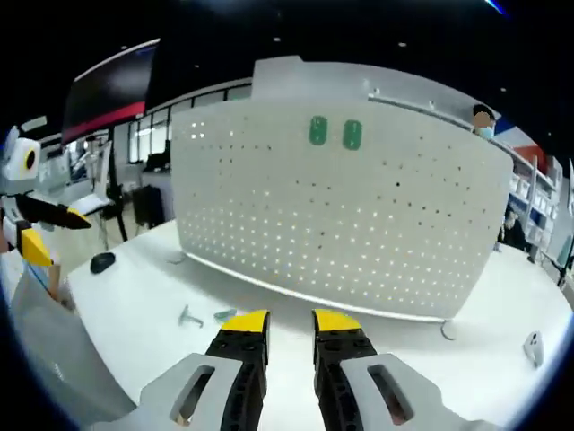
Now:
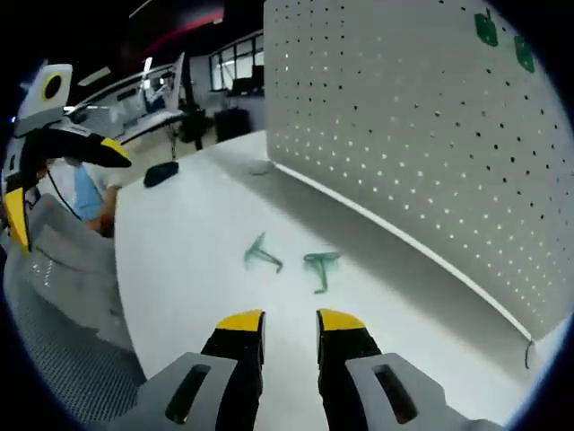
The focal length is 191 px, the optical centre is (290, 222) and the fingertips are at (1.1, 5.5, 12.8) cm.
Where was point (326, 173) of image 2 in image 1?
[227, 257]
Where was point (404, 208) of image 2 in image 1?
[289, 276]
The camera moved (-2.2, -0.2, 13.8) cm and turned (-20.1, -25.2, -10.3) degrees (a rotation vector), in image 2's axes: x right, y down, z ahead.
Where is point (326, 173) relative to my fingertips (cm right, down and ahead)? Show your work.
Match in image 1: (227, 257)
Lens distortion: too large to triangulate
Depth ≈ 30.0 cm
Right of the camera ≈ 5.7 cm
Down from the camera ≈ -7.9 cm
Offset = (right, down, depth) − fingertips = (5.7, -7.9, 30.0) − (1.1, 5.5, 12.8) = (4.6, -13.4, 17.2) cm
Is that point where the fingertips would close? no
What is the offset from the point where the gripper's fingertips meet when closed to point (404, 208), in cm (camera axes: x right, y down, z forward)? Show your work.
Match in image 1: (289, 276)
Lens distortion: too large to triangulate
Depth ≈ 22.1 cm
Right of the camera ≈ 15.2 cm
Down from the camera ≈ -1.8 cm
Offset = (right, down, depth) − fingertips = (15.2, -1.8, 22.1) − (1.1, 5.5, 12.8) = (14.1, -7.3, 9.3) cm
Is that point where the fingertips would close? no
